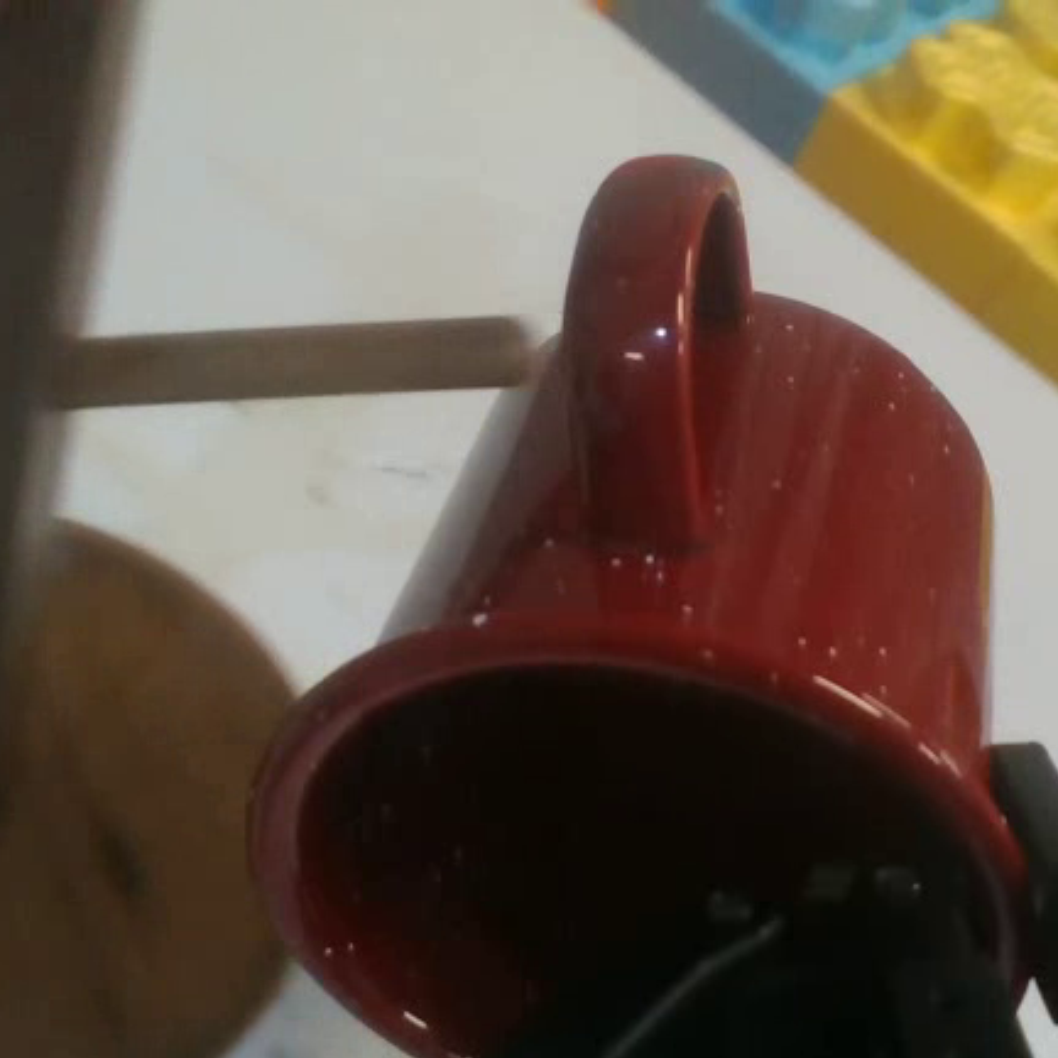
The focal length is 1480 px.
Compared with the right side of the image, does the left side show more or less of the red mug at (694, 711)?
Less

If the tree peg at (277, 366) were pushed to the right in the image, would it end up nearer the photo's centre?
Yes

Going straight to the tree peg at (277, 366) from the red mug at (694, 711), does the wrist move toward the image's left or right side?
Left

